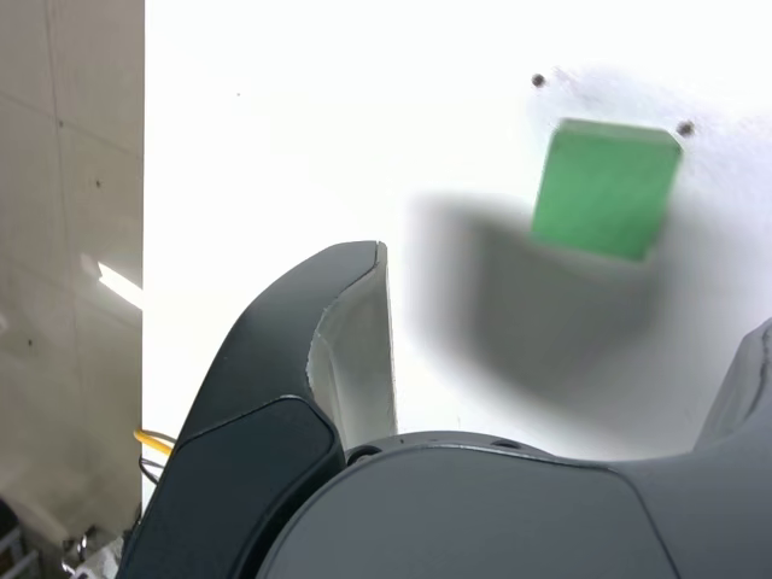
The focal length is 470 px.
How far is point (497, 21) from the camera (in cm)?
18.6
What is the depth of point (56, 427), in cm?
215.8
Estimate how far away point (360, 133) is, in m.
0.227
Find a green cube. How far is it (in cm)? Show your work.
Location: (607, 180)
Endpoints: (543, 173), (665, 200)
Apparent size = sqrt((665 - 543)^2 + (200 - 173)^2) = 125 px
Actual size: about 4.0 cm
Distance = focal length * actual size / apparent size = 470 * 4.0 / 125 = 15.0 cm
